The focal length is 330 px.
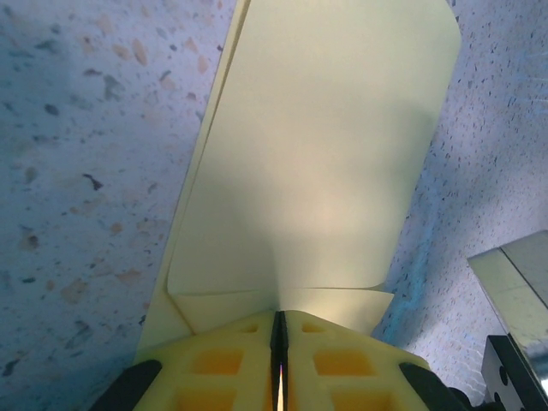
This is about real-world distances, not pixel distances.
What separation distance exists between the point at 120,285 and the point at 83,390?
2.1cm

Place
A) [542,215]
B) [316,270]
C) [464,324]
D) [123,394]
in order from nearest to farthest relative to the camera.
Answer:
[123,394] → [316,270] → [464,324] → [542,215]

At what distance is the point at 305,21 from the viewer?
0.07m

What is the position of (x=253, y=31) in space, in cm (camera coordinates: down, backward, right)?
(-3.5, -6.6, -0.4)

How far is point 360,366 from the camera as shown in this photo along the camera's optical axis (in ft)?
0.23

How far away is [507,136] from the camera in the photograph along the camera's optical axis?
196mm

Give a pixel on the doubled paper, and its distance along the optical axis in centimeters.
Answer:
(325,154), 9.0 centimeters

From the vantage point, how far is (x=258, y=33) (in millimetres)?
67

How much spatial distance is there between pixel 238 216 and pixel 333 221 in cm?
3.6

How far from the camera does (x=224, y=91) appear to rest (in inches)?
2.58

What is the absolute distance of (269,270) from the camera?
0.285 ft

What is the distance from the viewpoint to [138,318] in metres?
0.07

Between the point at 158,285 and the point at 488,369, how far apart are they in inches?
5.61

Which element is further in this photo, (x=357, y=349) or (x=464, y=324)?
(x=464, y=324)

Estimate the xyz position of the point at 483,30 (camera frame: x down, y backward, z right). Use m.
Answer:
(-0.073, -0.137, 0.087)

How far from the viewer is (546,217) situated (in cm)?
37.4

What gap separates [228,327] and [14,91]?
61mm

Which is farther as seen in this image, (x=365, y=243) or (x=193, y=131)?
(x=365, y=243)
